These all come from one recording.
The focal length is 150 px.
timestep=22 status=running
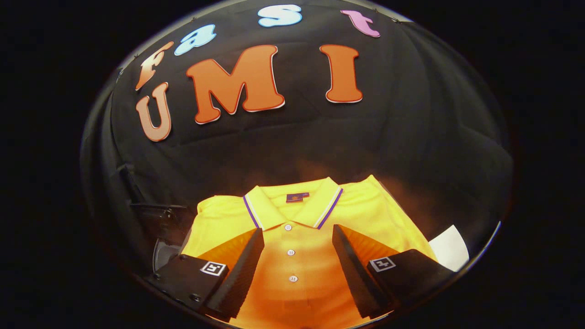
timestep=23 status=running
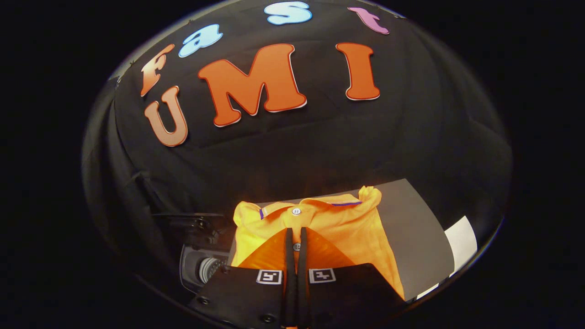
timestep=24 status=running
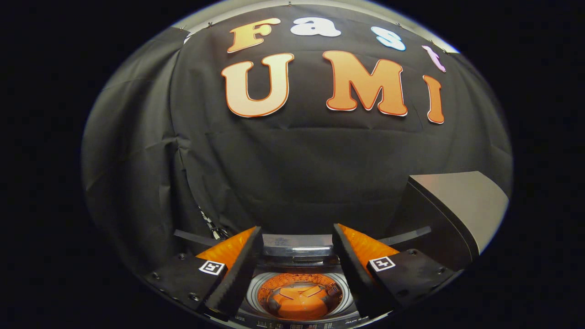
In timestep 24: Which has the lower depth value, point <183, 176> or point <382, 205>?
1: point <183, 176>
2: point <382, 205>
1: point <183, 176>
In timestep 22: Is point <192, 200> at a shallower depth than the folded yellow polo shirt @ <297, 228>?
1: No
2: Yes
1: No
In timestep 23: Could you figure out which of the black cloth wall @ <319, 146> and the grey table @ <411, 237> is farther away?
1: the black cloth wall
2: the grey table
1: the black cloth wall
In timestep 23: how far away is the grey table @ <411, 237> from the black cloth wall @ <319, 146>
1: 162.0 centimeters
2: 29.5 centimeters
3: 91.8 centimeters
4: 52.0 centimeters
4: 52.0 centimeters
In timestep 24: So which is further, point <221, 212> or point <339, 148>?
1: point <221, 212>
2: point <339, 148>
1: point <221, 212>
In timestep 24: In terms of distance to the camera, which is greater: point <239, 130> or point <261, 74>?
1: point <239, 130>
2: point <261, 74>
1: point <239, 130>
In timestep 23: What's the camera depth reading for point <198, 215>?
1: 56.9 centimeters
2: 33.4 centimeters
2: 33.4 centimeters
